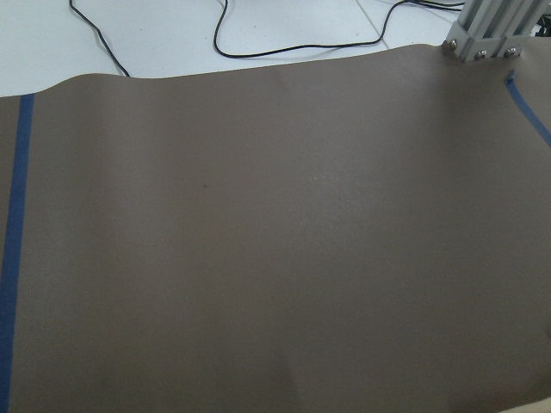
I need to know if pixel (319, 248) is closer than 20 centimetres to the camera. no
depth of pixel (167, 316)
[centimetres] around 22.4 centimetres
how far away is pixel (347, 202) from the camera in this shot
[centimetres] around 27.5 centimetres
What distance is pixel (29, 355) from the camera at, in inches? around 8.2 inches
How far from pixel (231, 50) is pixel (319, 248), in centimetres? around 37.4 centimetres
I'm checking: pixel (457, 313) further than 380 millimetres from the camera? no
